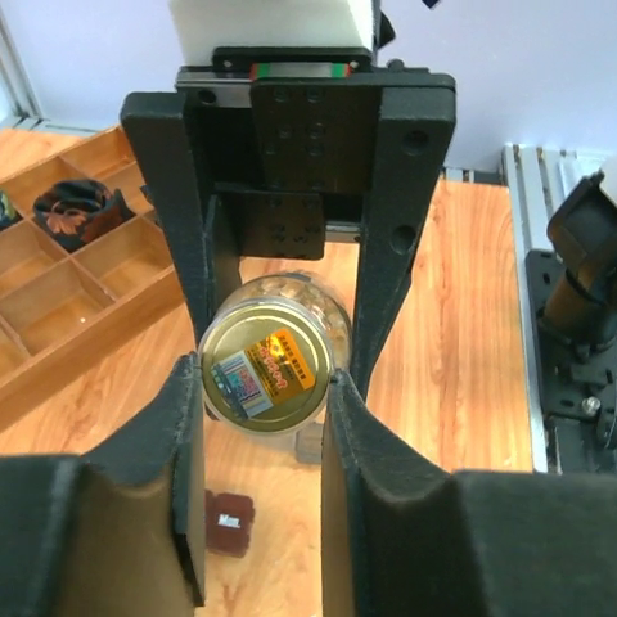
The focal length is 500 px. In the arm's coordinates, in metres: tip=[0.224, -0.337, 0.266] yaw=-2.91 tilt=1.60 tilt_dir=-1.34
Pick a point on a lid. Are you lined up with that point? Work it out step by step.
Lid: pixel (266, 350)
Going straight down, the gripper lands at: (270, 375)
Gap right in the image ≈ -0.001 m
Gap up in the image ≈ 0.001 m
Image right, in the arm's axes = (cos(yaw), sin(yaw)) = (cos(-2.91), sin(-2.91)) = (-0.973, -0.230)
Image up, in the arm's axes = (-sin(yaw), cos(yaw)) = (0.230, -0.973)
Move = gap right × image right + gap up × image up = -0.001 × (-0.973, -0.230) + 0.001 × (0.230, -0.973) = (0.001, -0.001) m
Target = tip + move = (0.224, -0.337) + (0.001, -0.001) = (0.225, -0.338) m
Distance to move = √(0.001² + (-0.001)²) = 0.001 m
Lined up (within 0.02 m)? 0.001 < 0.02, so yes
